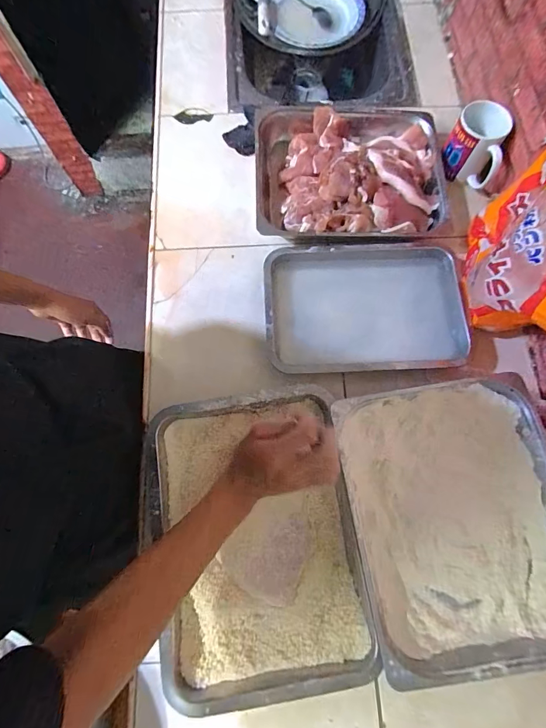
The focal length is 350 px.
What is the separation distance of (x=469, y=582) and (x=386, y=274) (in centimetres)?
44.0

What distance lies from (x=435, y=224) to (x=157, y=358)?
52.0 centimetres

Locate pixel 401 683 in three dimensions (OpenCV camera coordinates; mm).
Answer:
(137, 340, 371)

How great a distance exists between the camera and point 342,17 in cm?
79.4

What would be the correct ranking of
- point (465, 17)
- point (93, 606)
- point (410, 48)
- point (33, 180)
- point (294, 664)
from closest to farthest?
point (93, 606), point (294, 664), point (465, 17), point (410, 48), point (33, 180)

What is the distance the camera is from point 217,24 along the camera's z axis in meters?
0.741

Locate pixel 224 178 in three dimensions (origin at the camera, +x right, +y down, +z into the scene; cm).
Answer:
(-9.0, -34.8, 65.4)

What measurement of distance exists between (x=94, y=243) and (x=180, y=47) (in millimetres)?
1088

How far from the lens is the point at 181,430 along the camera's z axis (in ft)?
1.638

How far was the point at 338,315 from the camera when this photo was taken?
1.853 ft

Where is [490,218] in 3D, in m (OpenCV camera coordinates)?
(0.330, -0.221, 0.528)

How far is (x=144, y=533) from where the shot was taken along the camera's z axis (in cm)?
42.5

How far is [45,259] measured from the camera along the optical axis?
1647mm

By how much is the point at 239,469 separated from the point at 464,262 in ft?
1.633

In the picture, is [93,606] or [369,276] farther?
[369,276]

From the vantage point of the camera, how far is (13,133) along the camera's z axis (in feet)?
5.050

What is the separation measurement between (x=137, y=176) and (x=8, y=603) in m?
1.653

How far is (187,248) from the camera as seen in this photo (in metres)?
0.608

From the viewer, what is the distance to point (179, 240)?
2.006 feet

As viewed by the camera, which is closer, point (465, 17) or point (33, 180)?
point (465, 17)

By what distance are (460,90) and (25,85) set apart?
1327 millimetres

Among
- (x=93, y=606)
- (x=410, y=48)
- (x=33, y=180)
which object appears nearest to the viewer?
(x=93, y=606)

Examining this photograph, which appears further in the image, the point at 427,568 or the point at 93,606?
the point at 427,568
